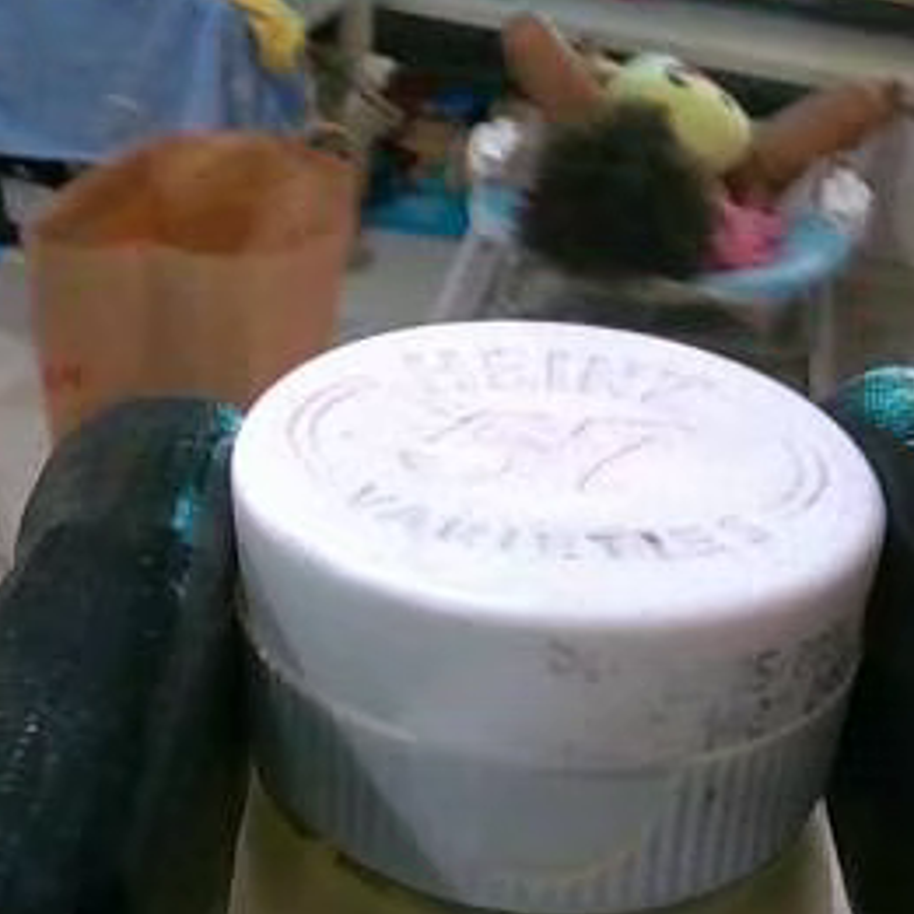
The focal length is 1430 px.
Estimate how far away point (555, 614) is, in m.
0.066
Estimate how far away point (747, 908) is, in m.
0.078
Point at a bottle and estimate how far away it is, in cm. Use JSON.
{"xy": [562, 562], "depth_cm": 6.9}
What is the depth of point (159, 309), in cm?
122.6
